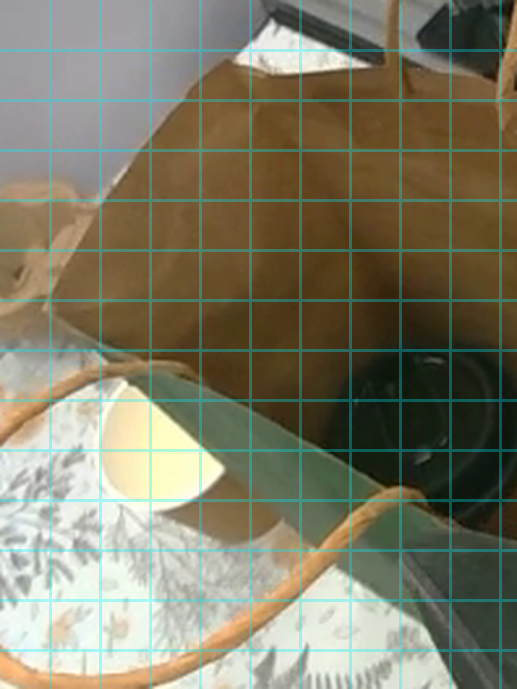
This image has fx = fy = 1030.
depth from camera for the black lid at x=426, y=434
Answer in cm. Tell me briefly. I'd estimate 41.7 centimeters.
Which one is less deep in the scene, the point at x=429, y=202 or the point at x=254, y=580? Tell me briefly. It's the point at x=429, y=202.
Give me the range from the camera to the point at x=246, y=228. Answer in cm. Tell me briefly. The camera is 38.4 centimeters from the point at x=246, y=228.
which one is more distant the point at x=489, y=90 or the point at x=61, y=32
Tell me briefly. Probably the point at x=61, y=32.
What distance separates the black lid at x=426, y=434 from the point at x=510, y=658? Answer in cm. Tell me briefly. Roughly 30.9 centimeters.
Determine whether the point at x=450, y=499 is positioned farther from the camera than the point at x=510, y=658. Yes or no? yes
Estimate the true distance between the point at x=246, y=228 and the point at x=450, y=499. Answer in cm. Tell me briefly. That's roughly 13.0 centimeters.
